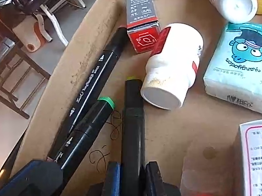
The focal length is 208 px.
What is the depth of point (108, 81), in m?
0.179
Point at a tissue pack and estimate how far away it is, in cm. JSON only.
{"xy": [247, 69], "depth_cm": 11.1}
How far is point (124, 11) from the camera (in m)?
0.227
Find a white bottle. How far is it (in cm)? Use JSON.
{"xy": [173, 63], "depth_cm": 12.2}
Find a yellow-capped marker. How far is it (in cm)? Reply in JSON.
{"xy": [132, 150], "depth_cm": 12.3}
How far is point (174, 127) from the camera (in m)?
0.135
